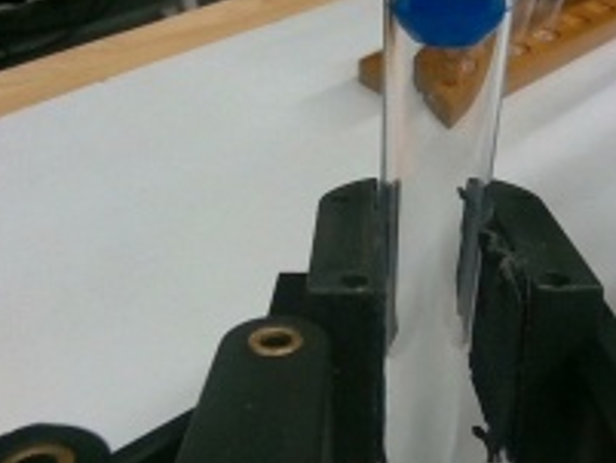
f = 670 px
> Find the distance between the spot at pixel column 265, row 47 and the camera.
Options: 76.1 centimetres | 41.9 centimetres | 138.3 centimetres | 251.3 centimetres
41.9 centimetres
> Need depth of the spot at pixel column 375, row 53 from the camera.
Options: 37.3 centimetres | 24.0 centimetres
37.3 centimetres
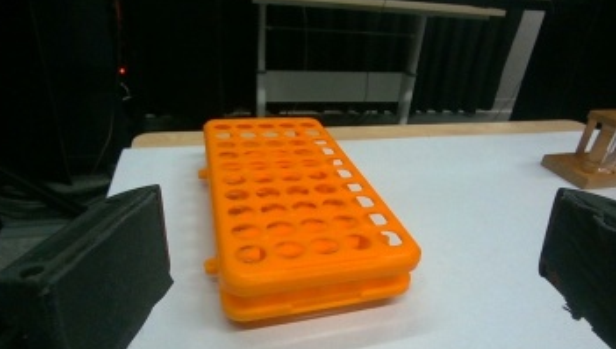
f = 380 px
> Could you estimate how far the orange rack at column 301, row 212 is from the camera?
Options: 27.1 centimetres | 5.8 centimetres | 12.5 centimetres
27.1 centimetres
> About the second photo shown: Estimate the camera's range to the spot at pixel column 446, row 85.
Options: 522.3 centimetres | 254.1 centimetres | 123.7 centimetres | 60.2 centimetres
254.1 centimetres
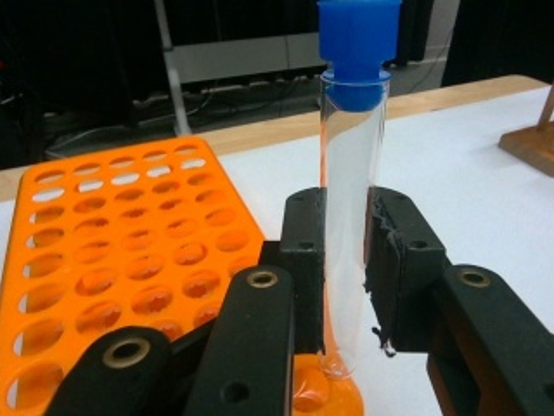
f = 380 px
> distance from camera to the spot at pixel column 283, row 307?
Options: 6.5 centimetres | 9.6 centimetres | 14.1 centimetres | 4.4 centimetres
6.5 centimetres
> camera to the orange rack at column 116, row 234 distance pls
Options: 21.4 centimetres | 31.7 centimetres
21.4 centimetres
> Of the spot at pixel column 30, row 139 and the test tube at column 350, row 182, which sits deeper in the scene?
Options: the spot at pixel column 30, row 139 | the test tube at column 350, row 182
the spot at pixel column 30, row 139
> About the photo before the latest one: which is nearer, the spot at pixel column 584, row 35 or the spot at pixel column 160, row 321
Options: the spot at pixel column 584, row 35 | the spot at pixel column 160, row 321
the spot at pixel column 160, row 321
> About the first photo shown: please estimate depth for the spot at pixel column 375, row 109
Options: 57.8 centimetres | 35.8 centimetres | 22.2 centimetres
35.8 centimetres
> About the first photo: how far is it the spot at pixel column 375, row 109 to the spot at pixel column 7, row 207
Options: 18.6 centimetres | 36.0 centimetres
18.6 centimetres
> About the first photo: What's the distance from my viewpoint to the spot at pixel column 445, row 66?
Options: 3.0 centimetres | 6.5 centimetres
6.5 centimetres
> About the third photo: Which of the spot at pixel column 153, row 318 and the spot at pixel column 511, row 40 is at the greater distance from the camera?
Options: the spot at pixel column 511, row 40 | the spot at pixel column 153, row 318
the spot at pixel column 511, row 40
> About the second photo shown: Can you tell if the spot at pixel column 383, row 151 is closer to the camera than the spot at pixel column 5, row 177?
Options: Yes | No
Yes
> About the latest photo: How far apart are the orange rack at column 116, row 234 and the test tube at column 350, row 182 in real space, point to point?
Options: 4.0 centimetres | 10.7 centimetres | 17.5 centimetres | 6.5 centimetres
17.5 centimetres
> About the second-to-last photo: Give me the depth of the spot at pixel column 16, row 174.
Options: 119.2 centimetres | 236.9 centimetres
119.2 centimetres
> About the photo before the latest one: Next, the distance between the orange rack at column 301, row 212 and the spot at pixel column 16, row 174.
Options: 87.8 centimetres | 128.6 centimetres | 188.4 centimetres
128.6 centimetres
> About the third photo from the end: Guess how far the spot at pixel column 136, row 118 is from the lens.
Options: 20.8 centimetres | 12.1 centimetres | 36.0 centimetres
36.0 centimetres
